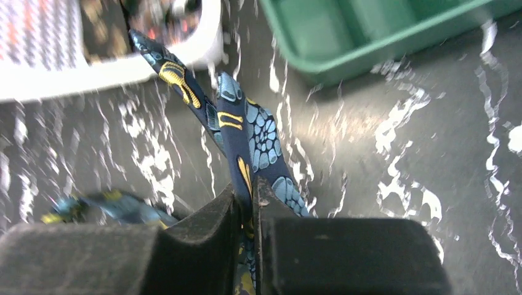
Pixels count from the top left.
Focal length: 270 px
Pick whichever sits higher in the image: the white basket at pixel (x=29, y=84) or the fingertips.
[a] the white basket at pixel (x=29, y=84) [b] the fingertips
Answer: [a]
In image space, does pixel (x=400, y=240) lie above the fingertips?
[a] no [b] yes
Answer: [a]
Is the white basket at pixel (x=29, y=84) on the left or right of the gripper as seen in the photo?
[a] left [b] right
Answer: [a]
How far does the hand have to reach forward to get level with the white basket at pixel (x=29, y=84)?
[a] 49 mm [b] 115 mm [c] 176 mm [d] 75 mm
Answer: [b]
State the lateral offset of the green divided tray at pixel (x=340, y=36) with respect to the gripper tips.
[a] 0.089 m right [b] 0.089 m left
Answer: [a]
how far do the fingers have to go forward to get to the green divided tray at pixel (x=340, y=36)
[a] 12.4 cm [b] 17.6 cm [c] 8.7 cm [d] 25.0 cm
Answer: [b]
